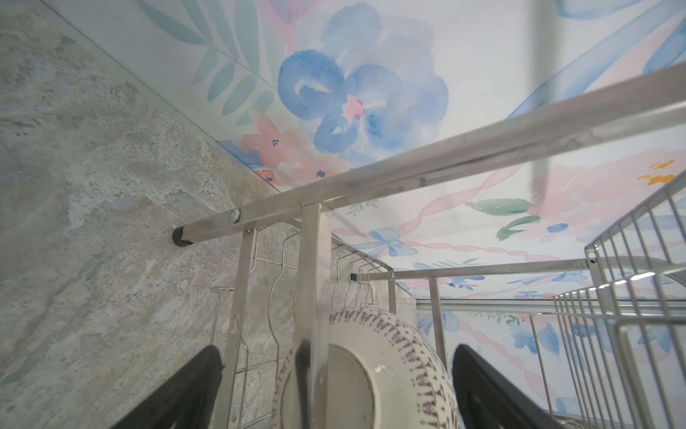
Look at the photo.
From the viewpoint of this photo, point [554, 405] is 634 mm away.
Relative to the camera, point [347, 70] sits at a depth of 191 mm.
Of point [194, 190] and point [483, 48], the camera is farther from point [194, 190].
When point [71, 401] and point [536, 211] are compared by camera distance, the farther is point [536, 211].
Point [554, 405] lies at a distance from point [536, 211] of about 625 mm.
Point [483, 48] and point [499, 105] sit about 55 mm from each other.
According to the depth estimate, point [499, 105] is 206 mm from the camera.
